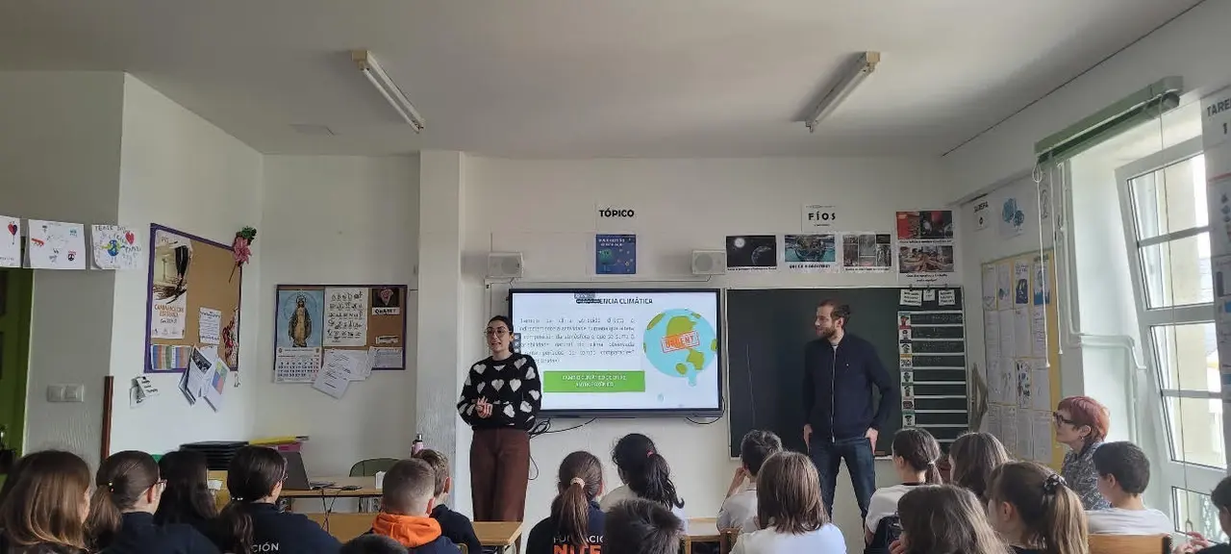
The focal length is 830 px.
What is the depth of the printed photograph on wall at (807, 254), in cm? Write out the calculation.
Endpoints: (783, 252), (837, 252)
Real size ≈ 38.3 cm
Size in pixels = 837 - 783 = 54 px
Distance = focal length × real size / size in pixels = 830 × 38.3 / 54 = 588.7 cm
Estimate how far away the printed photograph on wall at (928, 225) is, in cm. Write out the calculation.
Endpoints: (896, 226), (953, 224)
Real size ≈ 40.7 cm
Size in pixels = √((953 - 896)² + (226 - 224)²) = 57 px
Distance = focal length × real size / size in pixels = 830 × 40.7 / 57 = 592.6 cm
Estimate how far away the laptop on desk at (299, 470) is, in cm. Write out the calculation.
Endpoints: (283, 483), (330, 483)
Real size ≈ 24.7 cm
Size in pixels = 330 - 283 = 47 px
Distance = focal length × real size / size in pixels = 830 × 24.7 / 47 = 436.2 cm
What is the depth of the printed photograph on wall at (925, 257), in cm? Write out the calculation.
Endpoints: (897, 259), (954, 257)
Real size ≈ 39.4 cm
Size in pixels = √((954 - 897)² + (259 - 257)²) = 57 px
Distance = focal length × real size / size in pixels = 830 × 39.4 / 57 = 573.7 cm
